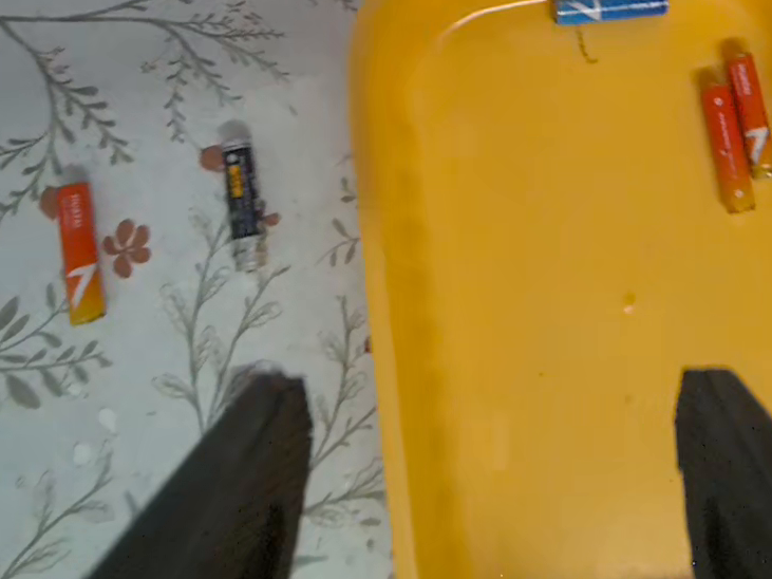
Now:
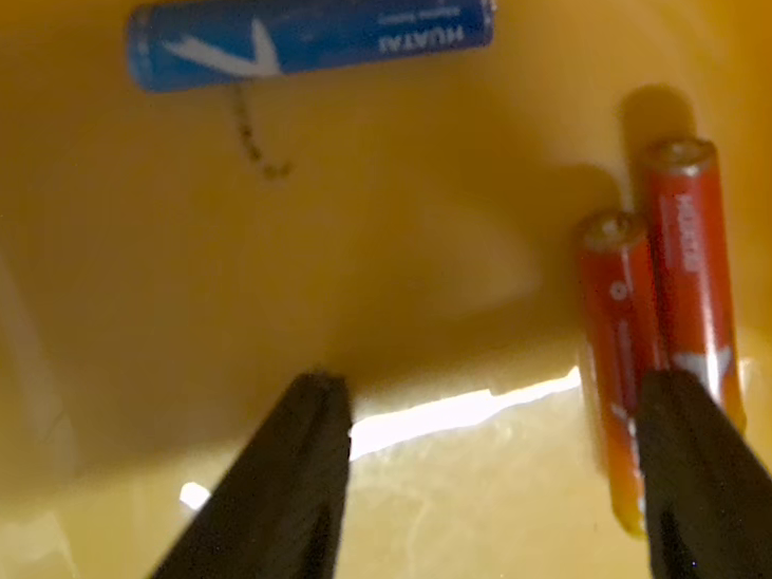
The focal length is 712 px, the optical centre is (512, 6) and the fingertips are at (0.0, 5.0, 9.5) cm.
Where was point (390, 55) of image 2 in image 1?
[636, 14]
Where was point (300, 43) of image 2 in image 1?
[607, 7]
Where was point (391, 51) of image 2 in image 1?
[636, 11]
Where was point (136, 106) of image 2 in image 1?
[547, 32]
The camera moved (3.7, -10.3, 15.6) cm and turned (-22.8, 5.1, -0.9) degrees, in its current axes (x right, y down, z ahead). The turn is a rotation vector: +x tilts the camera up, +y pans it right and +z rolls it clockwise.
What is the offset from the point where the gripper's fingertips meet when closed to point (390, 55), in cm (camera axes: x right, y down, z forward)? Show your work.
In image 1: (636, 14)
Lens distortion: small
Corrected for the turn = (636, 14) rotated by (22.8, -5.1, 0.9) degrees = (580, -281)
Parallax in y = -281 − 55 = -336 px
Pixels from centre = -281 − 6 = -287 px
Depth = (focal length × move down − pixels from centre × move ahead) ÷ parallax = (712 × (-10.3) − (-287) × 15.6) ÷ (-336) = (-7333.6 − (-4477.2)) ÷ (-336) = -2856.4 ÷ (-336) = 8.5 cm
Right of the camera = (x − centre x) × depth ÷ focal length = (390 − 512) × 8.5 ÷ 712 = -1.5 cm
Down from the camera = (y − centre y) × depth ÷ focal length = (55 − 6) × 8.5 ÷ 712 = 0.6 cm
Offset = (right, down, depth) − fingertips = (-1.5, 0.6, 8.5) − (0.0, 5.0, 9.5) = (-1.5, -4.4, -1.0) cm
Would closing now pinch that exact spot? no
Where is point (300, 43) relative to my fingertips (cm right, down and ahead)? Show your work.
In image 1: (607, 7)
Lens distortion: small
Corrected for the turn = (607, 7) rotated by (22.8, -5.1, 0.9) degrees = (550, -290)
Parallax in y = -290 − 43 = -333 px
Pixels from centre = -290 − 6 = -296 px
Depth = (focal length × move down − pixels from centre × move ahead) ÷ parallax = (712 × (-10.3) − (-296) × 15.6) ÷ (-333) = (-7333.6 − (-4617.6)) ÷ (-333) = -2716 ÷ (-333) = 8.2 cm
Right of the camera = (x − centre x) × depth ÷ focal length = (300 − 512) × 8.2 ÷ 712 = -2.4 cm
Down from the camera = (y − centre y) × depth ÷ focal length = (43 − 6) × 8.2 ÷ 712 = 0.4 cm
Offset = (right, down, depth) − fingertips = (-2.4, 0.4, 8.2) − (0.0, 5.0, 9.5) = (-2.4, -4.6, -1.3) cm
Would closing now pinch that exact spot? no
